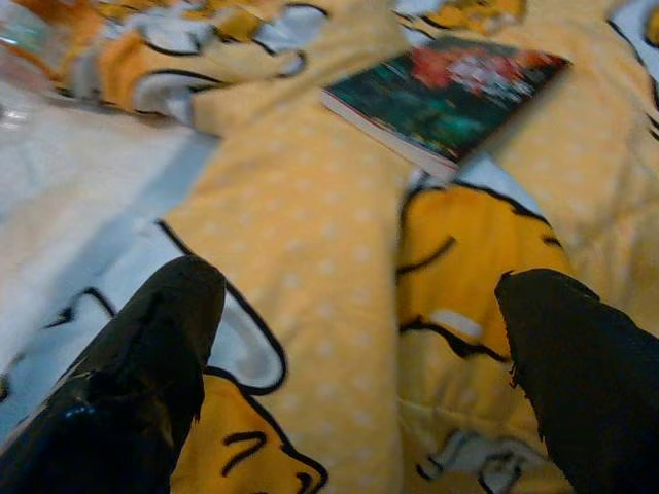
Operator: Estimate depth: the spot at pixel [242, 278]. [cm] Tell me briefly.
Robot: Depth: 28.9 cm.
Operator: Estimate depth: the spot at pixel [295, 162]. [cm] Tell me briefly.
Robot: Depth: 32.4 cm.
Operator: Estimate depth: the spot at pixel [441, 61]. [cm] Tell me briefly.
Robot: Depth: 39.6 cm.
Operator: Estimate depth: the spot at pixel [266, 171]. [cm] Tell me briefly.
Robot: Depth: 33.1 cm.
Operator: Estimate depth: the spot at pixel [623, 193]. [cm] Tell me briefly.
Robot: Depth: 30.6 cm.
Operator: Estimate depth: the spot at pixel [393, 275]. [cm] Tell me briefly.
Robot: Depth: 26.9 cm.
